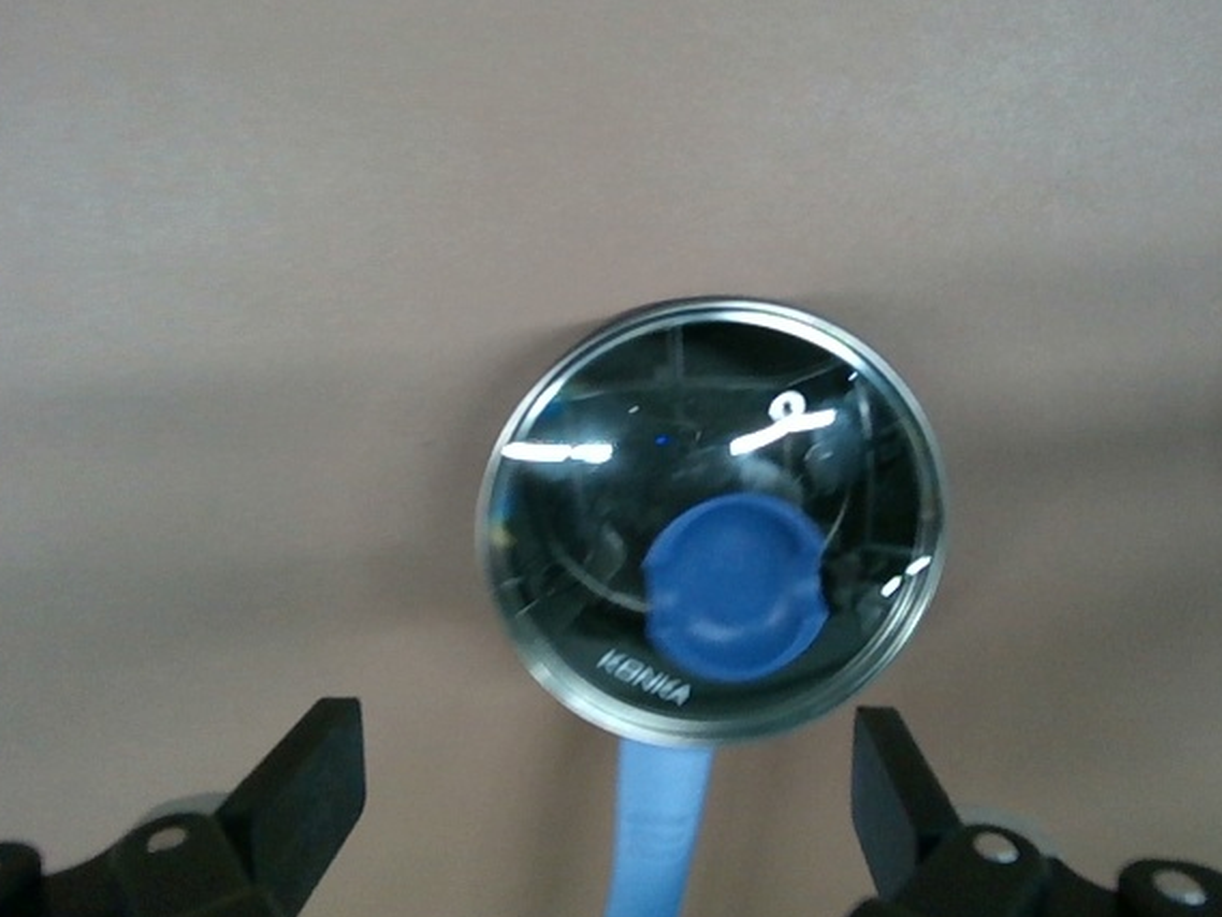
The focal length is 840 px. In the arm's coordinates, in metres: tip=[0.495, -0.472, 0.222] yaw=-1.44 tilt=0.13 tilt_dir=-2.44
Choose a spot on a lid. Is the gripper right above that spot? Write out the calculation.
Lid: pixel (613, 537)
Going straight down, the gripper lands at: (605, 528)
Offset right in the image ~ 0.004 m
Offset up in the image ~ -0.003 m
Image right, in the arm's axes = (cos(yaw), sin(yaw)) = (cos(-1.44), sin(-1.44)) = (0.130, -0.991)
Image up, in the arm's axes = (-sin(yaw), cos(yaw)) = (0.991, 0.130)
Move = offset right * image right + offset up * image up = 0.004 * (0.130, -0.991) + (-0.003) * (0.991, 0.130) = (-0.002, -0.004) m
Target = tip + move = (0.495, -0.472) + (-0.002, -0.004) = (0.493, -0.476) m
Length of the move = sqrt((-0.002)**2 + (-0.004)**2) = 0.004 m
Lined up (within 0.02 m)? 0.004 < 0.02, so yes
